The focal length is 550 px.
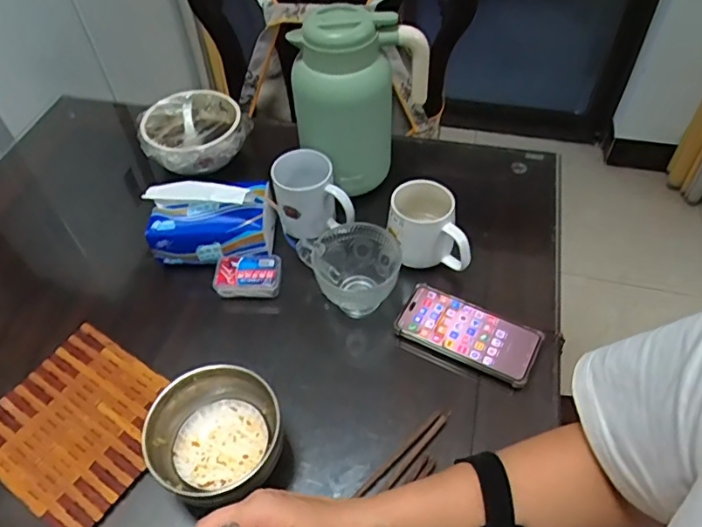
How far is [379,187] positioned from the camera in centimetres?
89.5

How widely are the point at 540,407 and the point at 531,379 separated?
3.1 centimetres

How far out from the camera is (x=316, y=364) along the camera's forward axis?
66.5cm

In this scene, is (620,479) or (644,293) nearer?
(620,479)

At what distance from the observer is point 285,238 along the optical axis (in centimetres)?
79.3

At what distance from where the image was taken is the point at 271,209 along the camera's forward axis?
0.753 meters

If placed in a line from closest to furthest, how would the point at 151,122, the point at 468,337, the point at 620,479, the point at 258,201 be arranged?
the point at 620,479 → the point at 468,337 → the point at 258,201 → the point at 151,122

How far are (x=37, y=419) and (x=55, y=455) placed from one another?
56 mm

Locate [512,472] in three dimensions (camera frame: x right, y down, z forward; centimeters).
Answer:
(11.8, 15.3, 40.3)

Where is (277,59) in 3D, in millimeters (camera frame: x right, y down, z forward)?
(-160, -443, 1197)

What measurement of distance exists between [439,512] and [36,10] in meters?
1.735

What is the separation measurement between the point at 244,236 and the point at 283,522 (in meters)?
0.426

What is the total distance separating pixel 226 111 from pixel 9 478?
2.033 ft

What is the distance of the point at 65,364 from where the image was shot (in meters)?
0.676

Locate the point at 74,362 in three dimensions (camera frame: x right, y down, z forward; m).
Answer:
(-0.340, 0.122, 0.677)

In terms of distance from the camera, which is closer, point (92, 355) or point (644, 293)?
point (92, 355)

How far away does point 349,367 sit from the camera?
0.665 meters

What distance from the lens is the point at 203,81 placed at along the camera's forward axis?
7.355 ft

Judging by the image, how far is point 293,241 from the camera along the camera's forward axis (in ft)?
2.634

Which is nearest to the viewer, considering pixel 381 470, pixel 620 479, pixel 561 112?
pixel 620 479

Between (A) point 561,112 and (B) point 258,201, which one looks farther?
(A) point 561,112

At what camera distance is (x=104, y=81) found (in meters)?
1.762

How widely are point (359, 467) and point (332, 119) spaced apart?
448mm
